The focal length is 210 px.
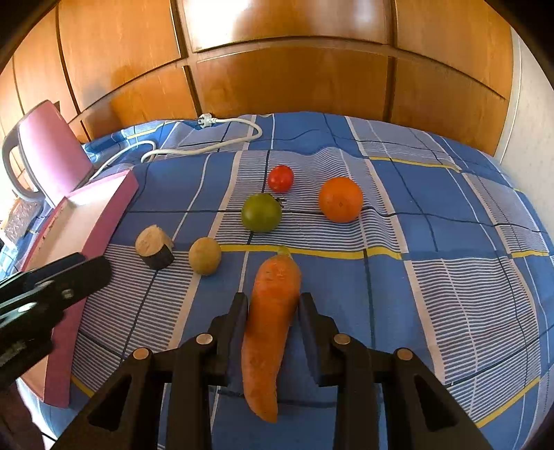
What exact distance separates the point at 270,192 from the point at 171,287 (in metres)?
0.13

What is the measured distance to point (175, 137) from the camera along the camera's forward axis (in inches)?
13.23

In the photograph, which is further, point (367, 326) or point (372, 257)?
point (372, 257)

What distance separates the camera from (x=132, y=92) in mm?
315

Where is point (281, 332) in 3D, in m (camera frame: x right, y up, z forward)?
(0.005, -0.047, 0.104)

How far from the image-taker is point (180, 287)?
0.15 m

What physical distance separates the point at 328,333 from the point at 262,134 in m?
0.31

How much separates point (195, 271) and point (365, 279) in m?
0.13

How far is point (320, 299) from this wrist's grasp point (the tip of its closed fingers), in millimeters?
33

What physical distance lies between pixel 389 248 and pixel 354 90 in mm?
336

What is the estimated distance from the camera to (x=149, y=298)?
0.15 meters

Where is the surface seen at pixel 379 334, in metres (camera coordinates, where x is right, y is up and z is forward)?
(0.068, -0.059, 0.114)

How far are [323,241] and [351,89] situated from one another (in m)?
0.34

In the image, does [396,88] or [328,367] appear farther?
[396,88]

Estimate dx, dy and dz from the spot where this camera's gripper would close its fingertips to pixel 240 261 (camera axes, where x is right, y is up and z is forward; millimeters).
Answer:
(-25, 21, 35)

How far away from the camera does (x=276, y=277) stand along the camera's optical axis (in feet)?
0.38

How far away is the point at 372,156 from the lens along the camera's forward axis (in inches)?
9.72

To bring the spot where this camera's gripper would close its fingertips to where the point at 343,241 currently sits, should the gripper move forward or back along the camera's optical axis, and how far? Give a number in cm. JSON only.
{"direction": "forward", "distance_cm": 3.7}

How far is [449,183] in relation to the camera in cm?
20.3

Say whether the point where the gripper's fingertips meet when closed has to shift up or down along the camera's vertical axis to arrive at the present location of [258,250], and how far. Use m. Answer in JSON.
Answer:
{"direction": "up", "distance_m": 0.030}

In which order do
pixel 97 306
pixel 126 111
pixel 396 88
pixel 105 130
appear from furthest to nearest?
pixel 105 130 > pixel 126 111 > pixel 396 88 > pixel 97 306

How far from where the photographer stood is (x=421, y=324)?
0.363ft

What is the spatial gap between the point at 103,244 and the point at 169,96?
352mm

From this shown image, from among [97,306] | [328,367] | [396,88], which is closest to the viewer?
[328,367]

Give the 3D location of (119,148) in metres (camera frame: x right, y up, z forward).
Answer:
(-0.389, 0.238, 0.401)

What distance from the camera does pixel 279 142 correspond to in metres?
0.28

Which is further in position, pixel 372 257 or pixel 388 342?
pixel 372 257
